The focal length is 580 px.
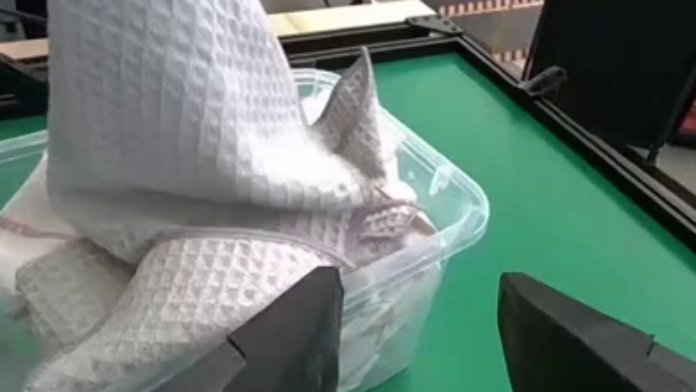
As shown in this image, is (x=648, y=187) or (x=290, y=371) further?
(x=648, y=187)

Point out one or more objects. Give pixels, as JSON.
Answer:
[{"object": "white waffle towel", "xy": [147, 67]}]

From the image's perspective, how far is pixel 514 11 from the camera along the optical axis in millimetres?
3074

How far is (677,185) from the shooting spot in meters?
2.019

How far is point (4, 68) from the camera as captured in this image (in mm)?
554

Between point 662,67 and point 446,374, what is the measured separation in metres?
1.872

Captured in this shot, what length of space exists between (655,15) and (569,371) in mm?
2051

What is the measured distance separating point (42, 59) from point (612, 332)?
73.8cm

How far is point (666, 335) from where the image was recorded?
434mm

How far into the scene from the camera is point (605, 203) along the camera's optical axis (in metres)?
0.551

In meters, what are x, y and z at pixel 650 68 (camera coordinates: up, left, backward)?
(0.429, -1.022, -1.910)

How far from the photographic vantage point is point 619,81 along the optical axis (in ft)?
6.487

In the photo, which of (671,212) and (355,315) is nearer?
(355,315)

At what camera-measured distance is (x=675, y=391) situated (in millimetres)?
61

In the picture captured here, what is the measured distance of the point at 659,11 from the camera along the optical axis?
178.0 centimetres

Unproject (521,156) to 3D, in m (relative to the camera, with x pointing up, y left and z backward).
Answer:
(0.041, -0.183, -0.603)

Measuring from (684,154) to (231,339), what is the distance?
8.142ft

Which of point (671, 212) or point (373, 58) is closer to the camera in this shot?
point (671, 212)
